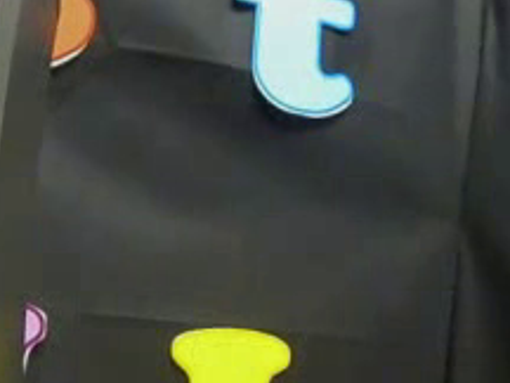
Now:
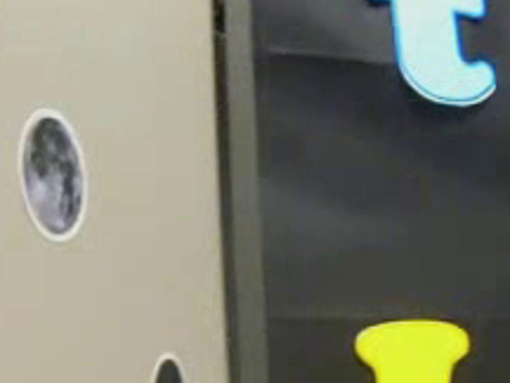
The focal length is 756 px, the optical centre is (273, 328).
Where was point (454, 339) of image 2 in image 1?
[275, 352]
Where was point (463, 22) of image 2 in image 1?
[329, 33]
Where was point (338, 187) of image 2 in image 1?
[171, 190]
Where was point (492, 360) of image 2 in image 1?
[314, 377]
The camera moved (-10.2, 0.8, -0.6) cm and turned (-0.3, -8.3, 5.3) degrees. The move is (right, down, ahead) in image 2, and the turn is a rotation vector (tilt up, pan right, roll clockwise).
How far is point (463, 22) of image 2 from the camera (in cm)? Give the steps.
Same point in image 1: (329, 33)
Lens distortion: too large to triangulate
Estimated depth ≈ 107.7 cm
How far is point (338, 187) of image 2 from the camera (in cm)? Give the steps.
Same point in image 1: (171, 190)
Lens distortion: too large to triangulate
Estimated depth ≈ 102.0 cm
